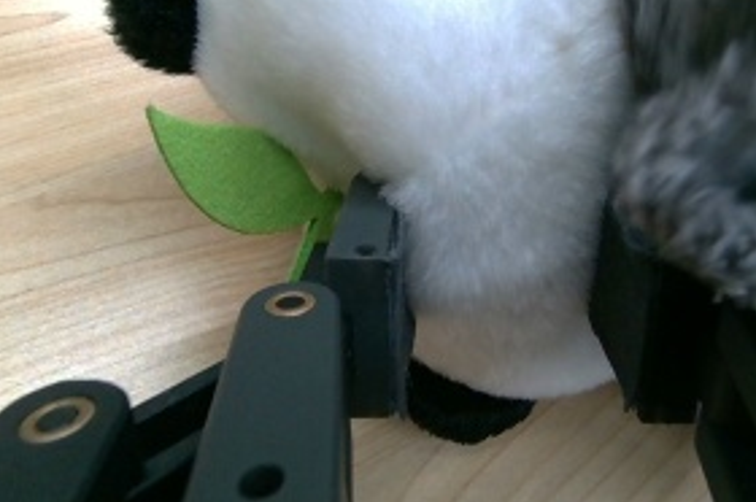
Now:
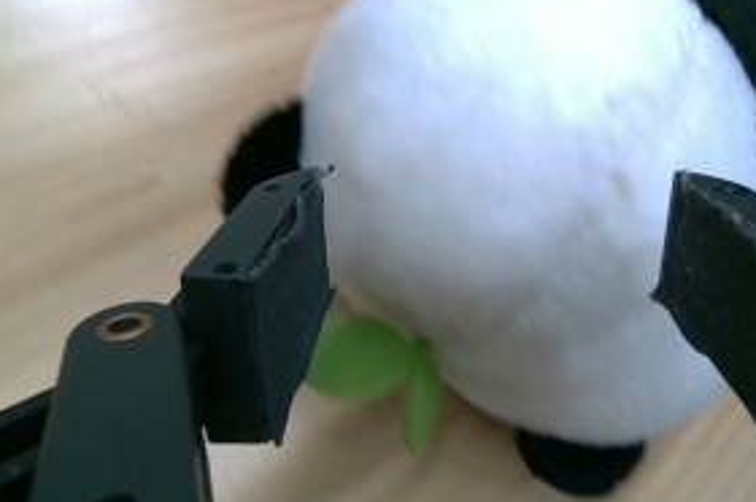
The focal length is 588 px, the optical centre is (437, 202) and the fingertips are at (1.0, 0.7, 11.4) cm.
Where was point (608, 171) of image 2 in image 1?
[558, 18]
